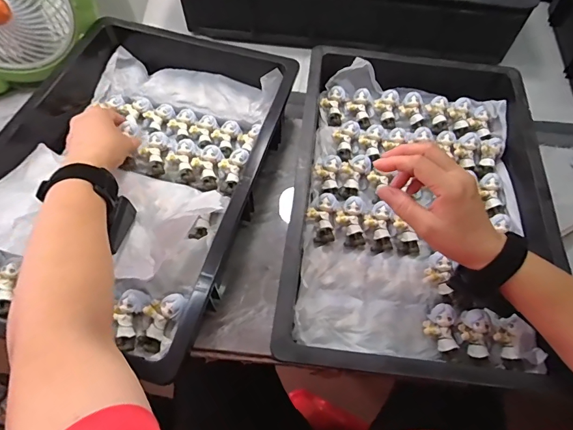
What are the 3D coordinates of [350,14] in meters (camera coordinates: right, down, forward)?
(0.107, -0.333, 0.623)

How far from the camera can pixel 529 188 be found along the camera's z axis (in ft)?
1.461

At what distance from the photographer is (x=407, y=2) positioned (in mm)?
600

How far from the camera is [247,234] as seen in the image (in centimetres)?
51.5

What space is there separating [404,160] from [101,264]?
282 millimetres

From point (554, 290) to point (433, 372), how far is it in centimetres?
13.2

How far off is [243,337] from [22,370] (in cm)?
23.9

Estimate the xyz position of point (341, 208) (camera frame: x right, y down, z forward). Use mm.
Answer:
(71, -8, 483)

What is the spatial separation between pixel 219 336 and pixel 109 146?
9.61 inches

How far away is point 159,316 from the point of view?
1.355 ft

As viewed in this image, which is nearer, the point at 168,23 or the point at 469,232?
the point at 469,232

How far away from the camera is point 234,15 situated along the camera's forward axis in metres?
0.656

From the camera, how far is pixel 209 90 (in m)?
0.589

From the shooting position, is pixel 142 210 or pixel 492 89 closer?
pixel 142 210

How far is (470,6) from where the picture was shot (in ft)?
1.883

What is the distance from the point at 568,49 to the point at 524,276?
0.484 meters

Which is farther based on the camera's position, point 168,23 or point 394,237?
point 168,23

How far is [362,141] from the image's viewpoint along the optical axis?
1.751 feet

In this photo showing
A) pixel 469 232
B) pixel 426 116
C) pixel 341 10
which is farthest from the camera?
pixel 341 10

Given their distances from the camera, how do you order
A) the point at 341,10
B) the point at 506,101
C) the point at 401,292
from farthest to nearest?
the point at 341,10, the point at 506,101, the point at 401,292

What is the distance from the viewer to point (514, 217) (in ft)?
1.485

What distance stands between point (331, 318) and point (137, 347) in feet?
0.693

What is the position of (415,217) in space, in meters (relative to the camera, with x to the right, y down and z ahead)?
(0.119, 0.003, 0.344)
